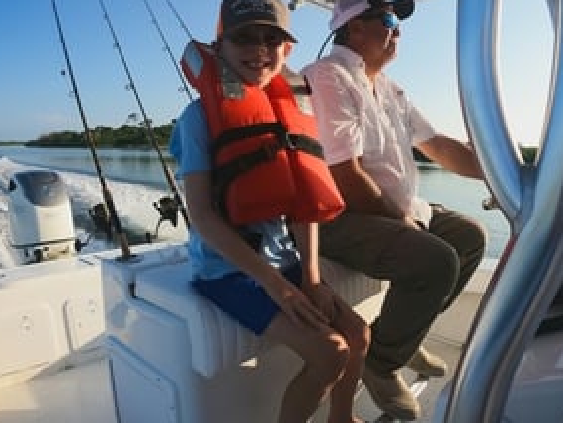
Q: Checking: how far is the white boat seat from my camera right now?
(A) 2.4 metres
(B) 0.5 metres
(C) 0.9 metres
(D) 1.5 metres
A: D
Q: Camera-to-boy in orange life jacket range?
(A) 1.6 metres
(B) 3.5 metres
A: A
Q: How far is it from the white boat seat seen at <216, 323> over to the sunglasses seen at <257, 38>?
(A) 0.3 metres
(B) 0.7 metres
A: B
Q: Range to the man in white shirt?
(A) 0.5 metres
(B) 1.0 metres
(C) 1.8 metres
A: C
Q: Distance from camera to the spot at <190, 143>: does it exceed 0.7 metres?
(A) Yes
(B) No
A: A
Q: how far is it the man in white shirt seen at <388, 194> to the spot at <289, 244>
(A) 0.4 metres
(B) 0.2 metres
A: A
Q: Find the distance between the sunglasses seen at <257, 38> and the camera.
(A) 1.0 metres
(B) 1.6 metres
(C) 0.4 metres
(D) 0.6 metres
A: B
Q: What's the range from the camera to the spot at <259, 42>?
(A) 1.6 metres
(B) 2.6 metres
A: A
